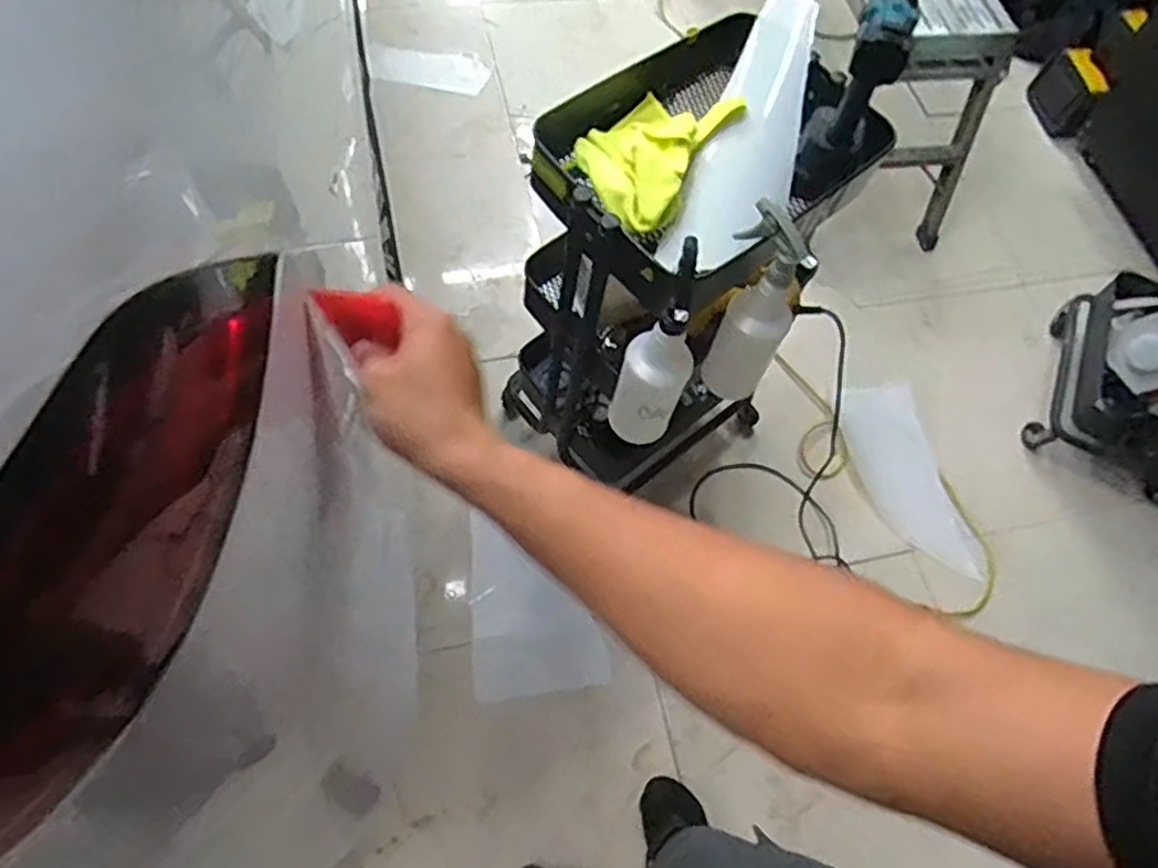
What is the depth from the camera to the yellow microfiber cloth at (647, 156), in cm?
96.7
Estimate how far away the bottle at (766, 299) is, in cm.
94.1
